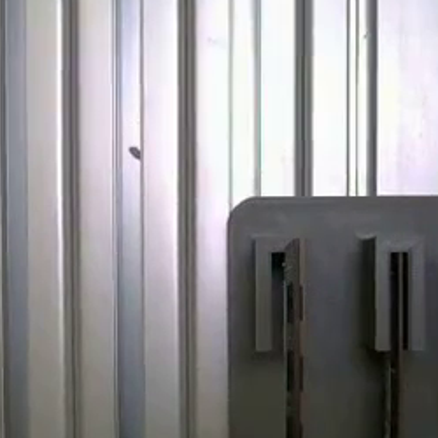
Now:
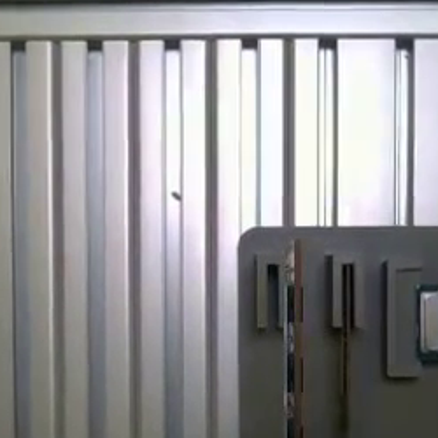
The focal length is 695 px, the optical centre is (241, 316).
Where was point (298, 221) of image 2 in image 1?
[318, 188]
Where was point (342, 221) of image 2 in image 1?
[384, 188]
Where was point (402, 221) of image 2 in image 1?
out of view
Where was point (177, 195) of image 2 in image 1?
[136, 150]
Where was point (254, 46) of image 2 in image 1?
out of view
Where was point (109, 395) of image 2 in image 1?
out of view
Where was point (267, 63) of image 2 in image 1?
out of view
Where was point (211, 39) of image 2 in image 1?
out of view
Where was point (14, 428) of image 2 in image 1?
out of view
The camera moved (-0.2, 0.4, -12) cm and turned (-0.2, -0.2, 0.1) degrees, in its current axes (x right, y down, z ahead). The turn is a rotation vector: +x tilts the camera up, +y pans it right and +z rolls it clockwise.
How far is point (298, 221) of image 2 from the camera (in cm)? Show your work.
In image 1: (318, 188)
Lens distortion: small
With the camera's turn undone = (318, 188) rotated by (0.2, 0.2, -0.1) degrees = (320, 185)
Disparity in y = 185 - 221 = -36 px
Pixels from centre = 185 - 316 = -131 px
Depth = (focal length · move down - pixels from centre · move ahead) / disparity = (695 · 0.4 - (-131) · (-12)) / (-36) = (278 - 1572) / (-36) = -1294 / (-36) = 35.9 cm
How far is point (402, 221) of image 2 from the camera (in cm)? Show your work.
In image 1: out of view, so can't triangulate
Estimated depth ≈ 35.5 cm
